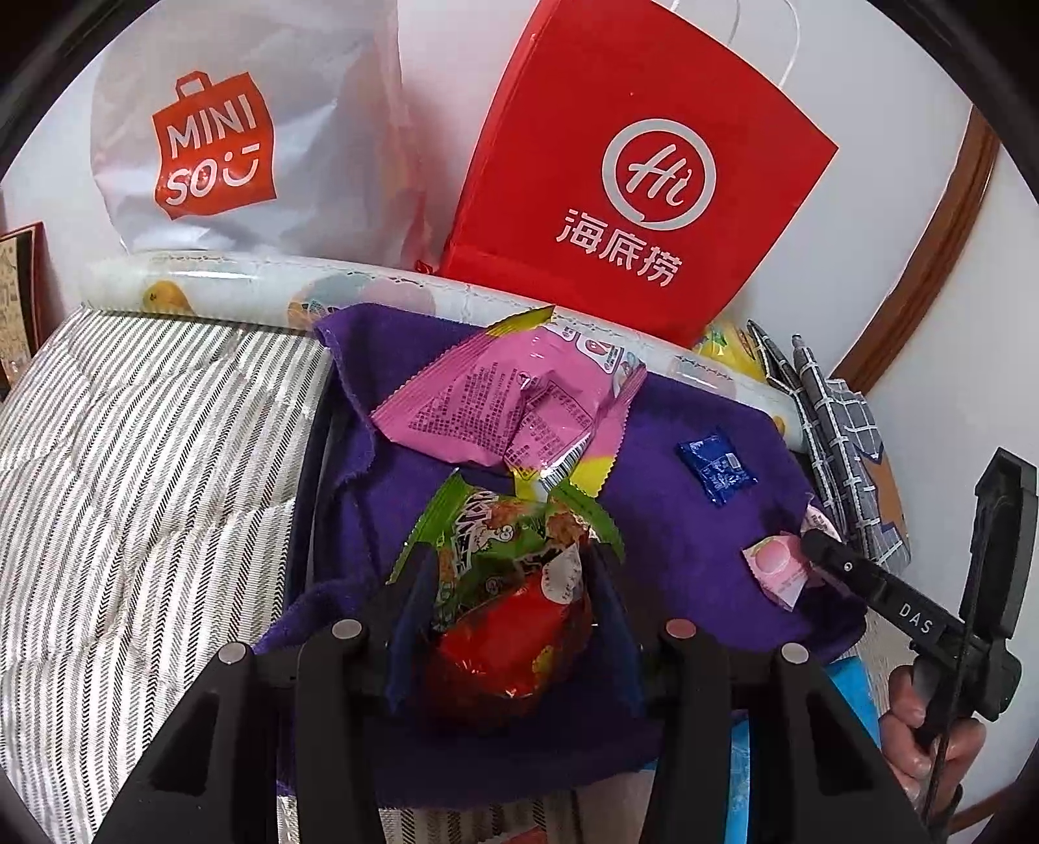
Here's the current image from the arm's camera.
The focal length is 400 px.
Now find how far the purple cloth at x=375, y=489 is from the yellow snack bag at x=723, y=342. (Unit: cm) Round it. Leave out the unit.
35
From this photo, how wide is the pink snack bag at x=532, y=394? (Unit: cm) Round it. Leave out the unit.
9
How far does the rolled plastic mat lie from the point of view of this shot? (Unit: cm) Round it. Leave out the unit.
18
